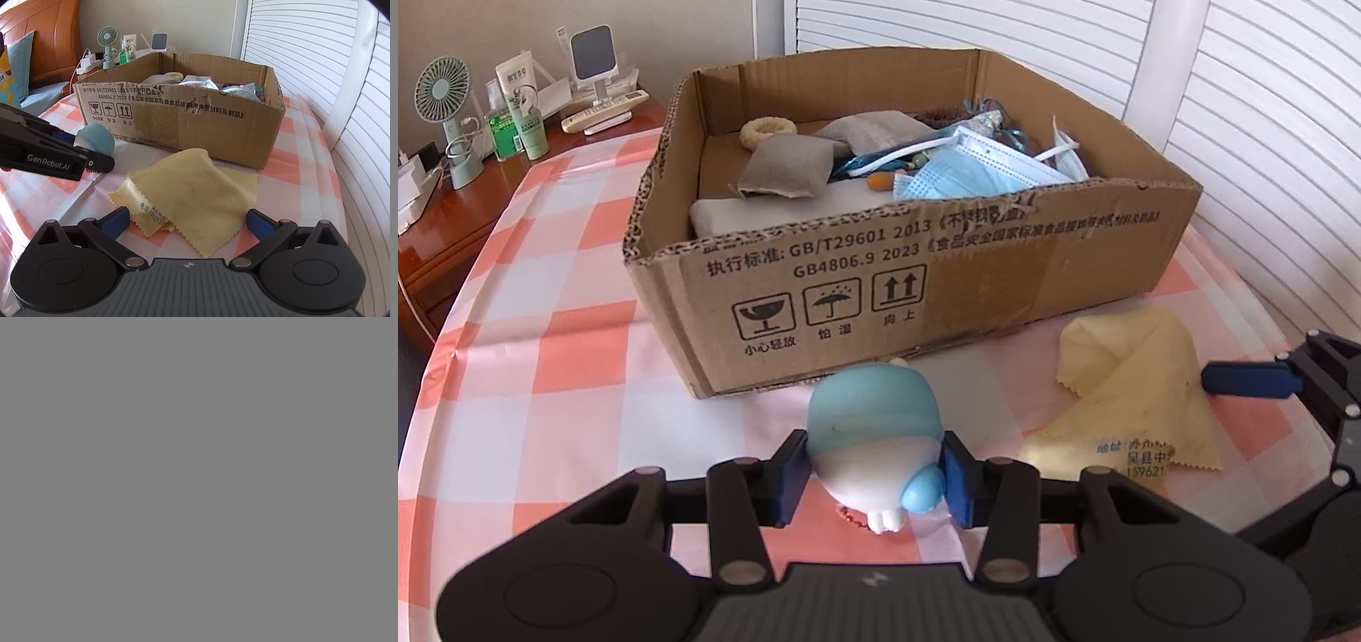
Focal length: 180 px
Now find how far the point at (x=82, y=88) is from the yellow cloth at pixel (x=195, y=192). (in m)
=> 0.188 m
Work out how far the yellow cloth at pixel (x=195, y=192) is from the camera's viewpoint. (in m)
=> 0.135 m
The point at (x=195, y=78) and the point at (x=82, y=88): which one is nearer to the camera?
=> the point at (x=82, y=88)
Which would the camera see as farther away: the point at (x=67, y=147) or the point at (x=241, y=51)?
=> the point at (x=241, y=51)
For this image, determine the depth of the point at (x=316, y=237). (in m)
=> 0.062 m
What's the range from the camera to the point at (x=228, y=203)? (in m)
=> 0.147 m
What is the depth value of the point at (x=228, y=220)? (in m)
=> 0.144 m
